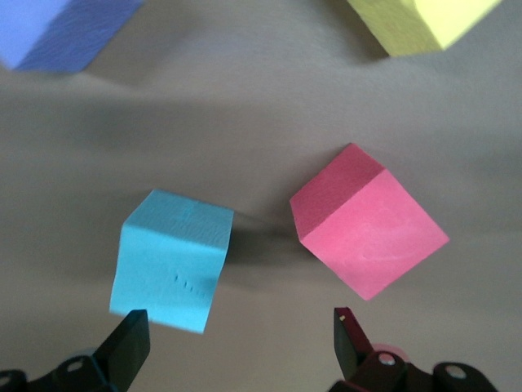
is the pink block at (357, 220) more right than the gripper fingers Yes
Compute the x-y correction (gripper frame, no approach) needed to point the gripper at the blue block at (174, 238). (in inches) left 1.5; up 1.4
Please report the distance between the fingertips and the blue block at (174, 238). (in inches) 2.1
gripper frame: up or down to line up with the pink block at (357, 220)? up
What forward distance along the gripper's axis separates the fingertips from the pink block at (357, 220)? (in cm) 0.7
